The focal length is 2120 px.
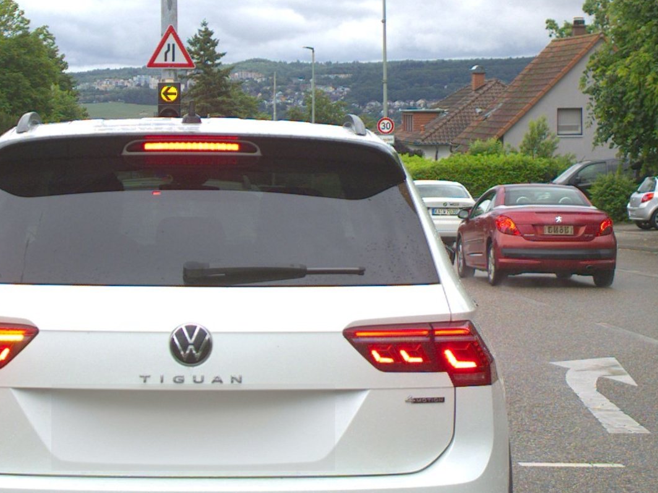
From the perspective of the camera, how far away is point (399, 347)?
18.1ft

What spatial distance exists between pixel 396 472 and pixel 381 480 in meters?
0.04

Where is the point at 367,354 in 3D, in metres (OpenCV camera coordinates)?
(0.10, 0.27, 5.44)

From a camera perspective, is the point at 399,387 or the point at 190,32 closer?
the point at 399,387

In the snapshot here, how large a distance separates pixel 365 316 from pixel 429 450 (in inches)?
14.9

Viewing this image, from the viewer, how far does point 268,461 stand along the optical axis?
542 cm

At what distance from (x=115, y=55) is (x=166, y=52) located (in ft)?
3.04

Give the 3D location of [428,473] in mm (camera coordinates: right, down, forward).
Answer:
(255, 578, 5471)

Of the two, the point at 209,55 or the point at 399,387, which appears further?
the point at 209,55

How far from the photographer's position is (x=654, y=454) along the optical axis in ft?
38.2

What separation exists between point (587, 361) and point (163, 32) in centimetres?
1920

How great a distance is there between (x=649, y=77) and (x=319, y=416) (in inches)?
1714

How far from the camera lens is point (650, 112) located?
47.9m

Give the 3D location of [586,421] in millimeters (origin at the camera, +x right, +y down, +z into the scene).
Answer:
(1577, 1068, 13108)

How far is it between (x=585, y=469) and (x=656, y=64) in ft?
124

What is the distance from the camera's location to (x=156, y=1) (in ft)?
115

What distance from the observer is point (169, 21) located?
35177 millimetres

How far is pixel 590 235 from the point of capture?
27.8m

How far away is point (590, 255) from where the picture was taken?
27770 millimetres

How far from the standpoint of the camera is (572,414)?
1342cm
